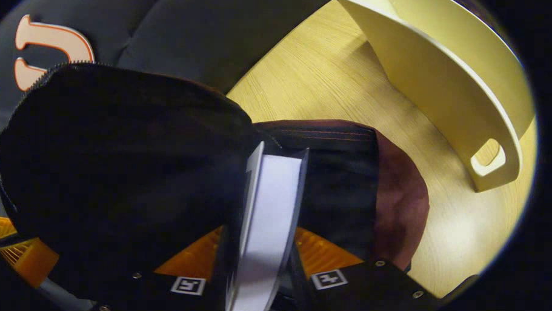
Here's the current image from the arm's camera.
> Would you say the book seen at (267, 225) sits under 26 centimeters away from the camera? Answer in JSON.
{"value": true}
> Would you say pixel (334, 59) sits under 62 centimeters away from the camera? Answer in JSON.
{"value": true}
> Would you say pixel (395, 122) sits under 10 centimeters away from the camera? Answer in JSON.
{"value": false}
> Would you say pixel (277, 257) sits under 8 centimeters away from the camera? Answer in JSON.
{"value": false}
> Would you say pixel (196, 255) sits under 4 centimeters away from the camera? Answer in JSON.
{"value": false}
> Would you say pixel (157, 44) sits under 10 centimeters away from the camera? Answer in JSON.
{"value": false}
